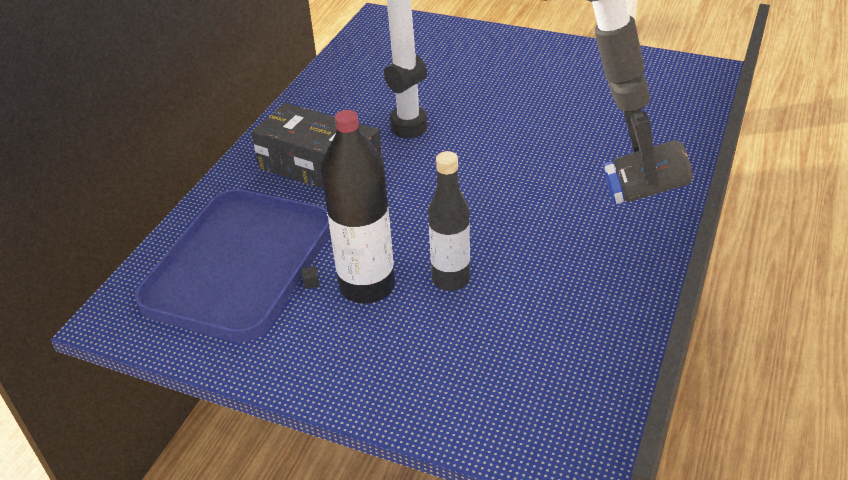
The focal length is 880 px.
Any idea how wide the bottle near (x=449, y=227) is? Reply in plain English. Something like 0.06 metres.
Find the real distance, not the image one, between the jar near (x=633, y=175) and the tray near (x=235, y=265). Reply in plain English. The distance is about 0.63 metres.
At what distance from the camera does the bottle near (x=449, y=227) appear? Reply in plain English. Its depth is about 1.27 metres.
